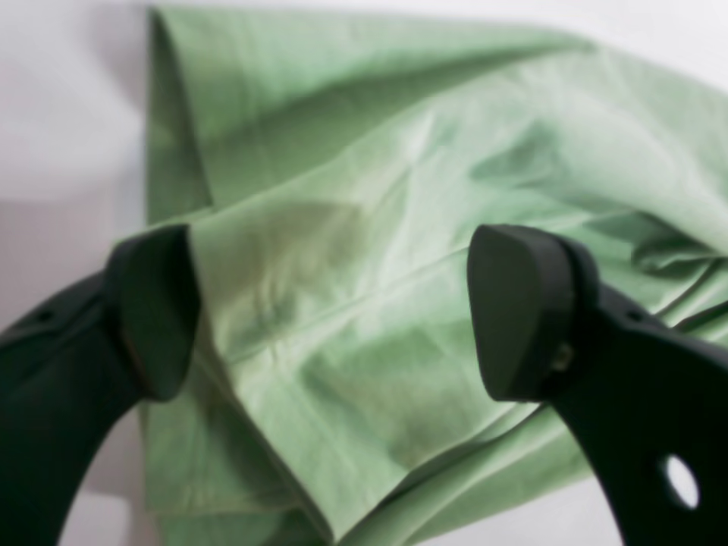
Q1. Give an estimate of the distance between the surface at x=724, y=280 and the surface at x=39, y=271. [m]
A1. Approx. 0.263 m

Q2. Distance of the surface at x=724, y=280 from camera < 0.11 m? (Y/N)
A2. N

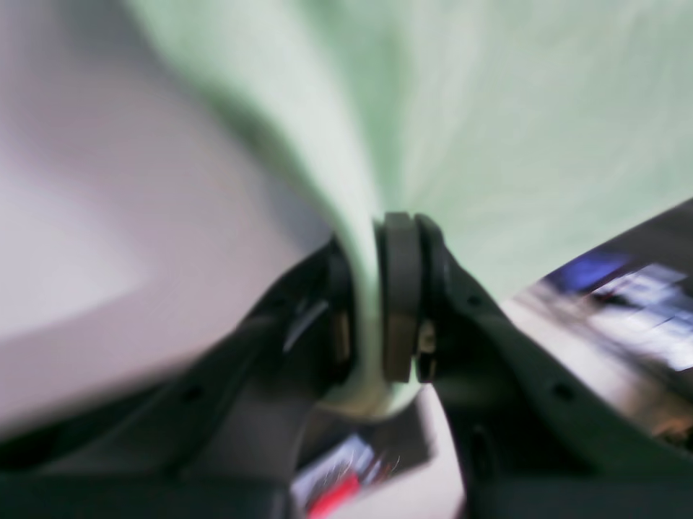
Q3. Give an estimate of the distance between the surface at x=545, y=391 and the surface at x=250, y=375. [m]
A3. Approx. 0.047 m

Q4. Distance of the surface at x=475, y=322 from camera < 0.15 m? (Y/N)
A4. Y

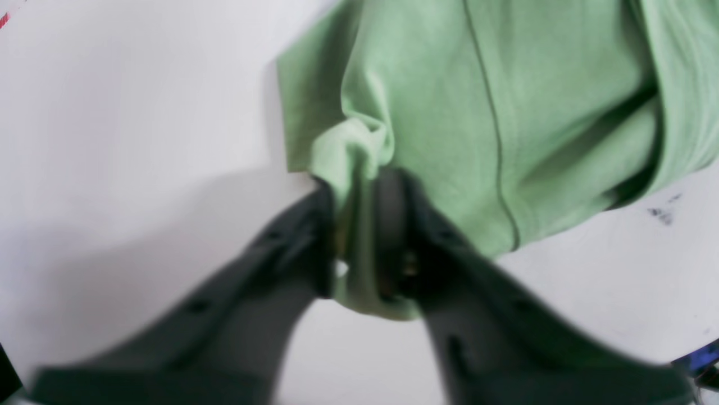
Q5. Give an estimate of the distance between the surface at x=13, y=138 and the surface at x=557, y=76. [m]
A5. Approx. 0.347 m

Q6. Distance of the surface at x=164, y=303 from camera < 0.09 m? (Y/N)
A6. N

